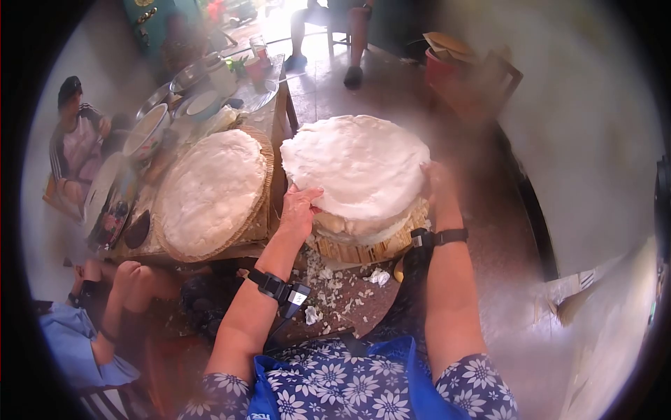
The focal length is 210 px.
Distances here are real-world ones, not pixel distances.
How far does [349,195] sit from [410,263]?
20.6 centimetres

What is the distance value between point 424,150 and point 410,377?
19.01 inches

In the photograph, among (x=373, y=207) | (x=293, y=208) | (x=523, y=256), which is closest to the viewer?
(x=293, y=208)

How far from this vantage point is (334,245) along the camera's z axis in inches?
23.92

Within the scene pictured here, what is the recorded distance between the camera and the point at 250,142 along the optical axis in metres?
0.494

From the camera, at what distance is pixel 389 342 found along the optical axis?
0.945ft

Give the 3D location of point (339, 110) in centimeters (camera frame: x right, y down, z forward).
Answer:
(-4.1, -62.2, 125.8)

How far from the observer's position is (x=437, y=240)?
372 millimetres

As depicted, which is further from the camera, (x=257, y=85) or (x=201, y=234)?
(x=257, y=85)

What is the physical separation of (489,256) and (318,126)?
0.925 m

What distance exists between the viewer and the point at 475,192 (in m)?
0.939

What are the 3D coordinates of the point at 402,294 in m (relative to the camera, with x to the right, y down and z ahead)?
(0.122, 0.186, 0.429)

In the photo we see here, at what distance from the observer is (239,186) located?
44.4cm

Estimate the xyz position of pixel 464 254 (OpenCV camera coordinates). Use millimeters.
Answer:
(203, 79, 322)

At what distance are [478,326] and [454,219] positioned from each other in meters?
0.205

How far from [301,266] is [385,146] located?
22.56 inches

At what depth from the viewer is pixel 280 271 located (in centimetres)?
33.6

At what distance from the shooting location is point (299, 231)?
0.365 m

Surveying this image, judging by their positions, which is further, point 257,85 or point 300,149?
point 257,85

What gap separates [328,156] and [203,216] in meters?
0.328

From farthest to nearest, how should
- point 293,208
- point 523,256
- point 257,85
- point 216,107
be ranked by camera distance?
point 523,256
point 257,85
point 216,107
point 293,208

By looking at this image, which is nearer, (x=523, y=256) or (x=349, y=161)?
(x=349, y=161)

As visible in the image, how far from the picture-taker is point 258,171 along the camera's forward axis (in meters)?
0.455
